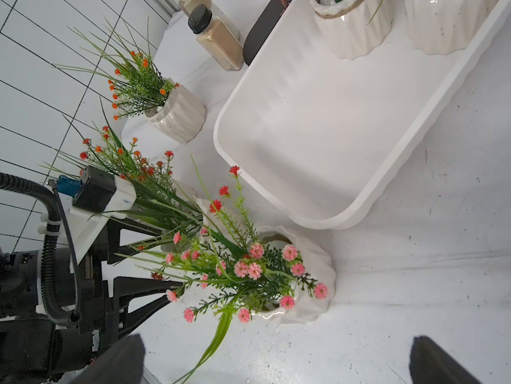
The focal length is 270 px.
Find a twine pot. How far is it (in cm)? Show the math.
Location: (355, 34)
Edge pixels: (319, 29), (393, 9)
Apparent span = √((393 − 319)² + (29 − 9)²) = 77 px
Real span ≈ 9.5 cm
Depth = focal length × real span / apparent span = 270 × 9.5 / 77 = 33.3 cm
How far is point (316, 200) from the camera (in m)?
0.348
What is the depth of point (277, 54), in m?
0.399
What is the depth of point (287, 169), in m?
0.387
